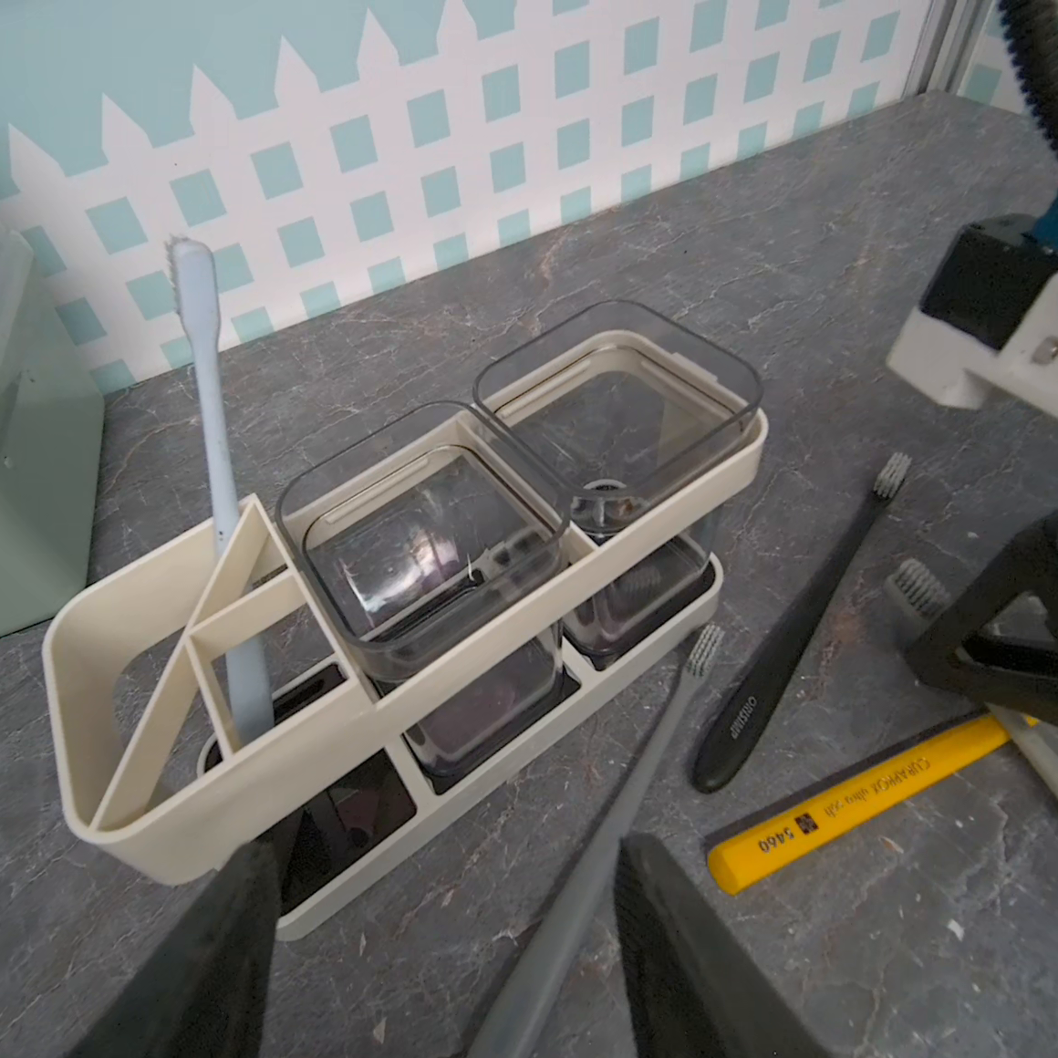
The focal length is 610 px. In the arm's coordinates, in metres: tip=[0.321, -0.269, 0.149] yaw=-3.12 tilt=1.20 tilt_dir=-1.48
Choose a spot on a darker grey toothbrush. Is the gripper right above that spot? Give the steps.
Darker grey toothbrush: pixel (562, 935)
Spot straight below the gripper: (516, 998)
Error right in the image ≈ 0.016 m
Error up in the image ≈ 0.017 m
Image right, in the arm's axes = (cos(yaw), sin(yaw)) = (cos(-3.12), sin(-3.12)) = (-1.000, -0.022)
Image up, in the arm's axes = (-sin(yaw), cos(yaw)) = (0.022, -1.000)
Move = error right · image right + error up · image up = 0.016 · (-1.000, -0.022) + 0.017 · (0.022, -1.000) = (-0.016, -0.017) m
New position = tip + move = (0.321, -0.269) + (-0.016, -0.017) = (0.305, -0.286) m
Distance to move = √((-0.016)² + (-0.017)²) = 0.023 m
Lined up (within 0.02 m)? 0.023 ≥ 0.02, so no
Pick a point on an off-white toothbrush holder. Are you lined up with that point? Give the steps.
Off-white toothbrush holder: pixel (411, 705)
Spot straight below the gripper: (516, 998)
Error right in the image ≈ -0.016 m
Error up in the image ≈ 0.051 m
Image right, in the arm's axes = (cos(yaw), sin(yaw)) = (cos(-3.12), sin(-3.12)) = (-1.000, -0.022)
Image up, in the arm's axes = (-sin(yaw), cos(yaw)) = (0.022, -1.000)
Move = error right · image right + error up · image up = -0.016 · (-1.000, -0.022) + 0.051 · (0.022, -1.000) = (0.017, -0.051) m
New position = tip + move = (0.321, -0.269) + (0.017, -0.051) = (0.338, -0.320) m
Distance to move = √(0.017² + (-0.051)²) = 0.054 m
Lined up (within 0.02 m)? 0.054 ≥ 0.02, so no
